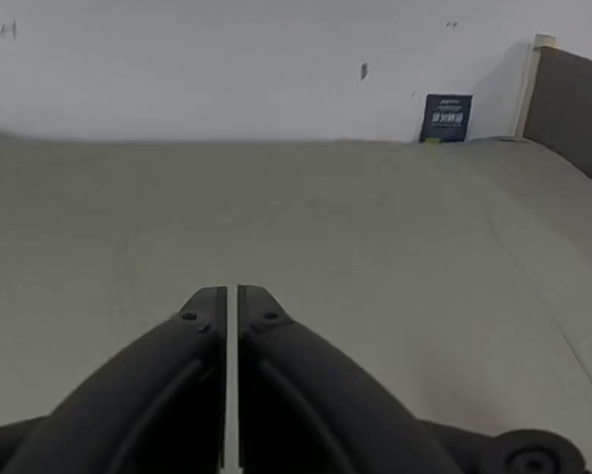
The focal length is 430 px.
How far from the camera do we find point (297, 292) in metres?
0.638

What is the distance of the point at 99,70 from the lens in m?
0.942

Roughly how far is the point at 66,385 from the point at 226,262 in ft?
1.027

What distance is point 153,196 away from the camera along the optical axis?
818 millimetres

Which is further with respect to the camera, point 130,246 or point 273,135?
point 273,135

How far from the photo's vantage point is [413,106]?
1209mm

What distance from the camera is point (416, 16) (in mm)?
1055

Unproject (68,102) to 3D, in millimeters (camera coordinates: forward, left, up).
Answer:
(968, 598, 329)

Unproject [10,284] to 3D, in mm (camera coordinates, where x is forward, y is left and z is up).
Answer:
(544, 411, -97)

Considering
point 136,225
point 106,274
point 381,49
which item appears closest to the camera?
point 106,274

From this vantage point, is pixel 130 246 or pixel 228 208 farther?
pixel 228 208

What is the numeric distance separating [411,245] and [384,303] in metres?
0.166

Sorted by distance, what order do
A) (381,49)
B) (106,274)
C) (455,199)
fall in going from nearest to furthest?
(106,274) < (455,199) < (381,49)

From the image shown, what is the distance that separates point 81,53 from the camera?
90.5cm

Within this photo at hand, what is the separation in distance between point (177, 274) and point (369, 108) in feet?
2.594

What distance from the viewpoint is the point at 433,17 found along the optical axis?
106.9 centimetres

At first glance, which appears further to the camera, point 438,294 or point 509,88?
point 509,88

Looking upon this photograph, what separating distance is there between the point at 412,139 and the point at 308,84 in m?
0.391

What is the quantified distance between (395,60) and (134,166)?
0.765 metres

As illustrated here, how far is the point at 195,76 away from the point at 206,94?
0.056 metres

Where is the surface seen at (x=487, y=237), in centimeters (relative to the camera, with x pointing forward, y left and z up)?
(78.3, -36.5, -1.9)

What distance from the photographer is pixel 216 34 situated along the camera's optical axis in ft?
3.160

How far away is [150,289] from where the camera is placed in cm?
60.2
